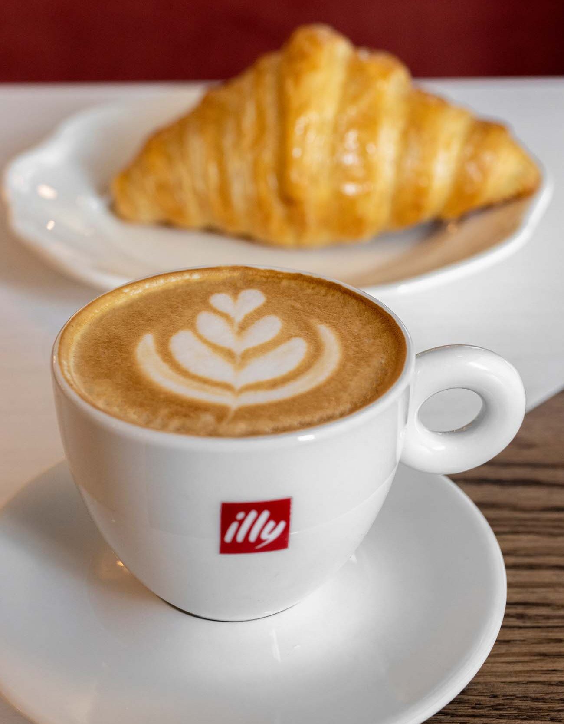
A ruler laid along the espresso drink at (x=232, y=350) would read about 9.0 centimetres.
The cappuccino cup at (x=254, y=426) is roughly 8.8 centimetres across.
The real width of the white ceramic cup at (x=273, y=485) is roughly 8.0 centimetres.
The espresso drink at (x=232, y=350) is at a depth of 34.3 centimetres.
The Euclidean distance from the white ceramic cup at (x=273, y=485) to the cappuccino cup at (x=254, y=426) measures 1.5 centimetres.
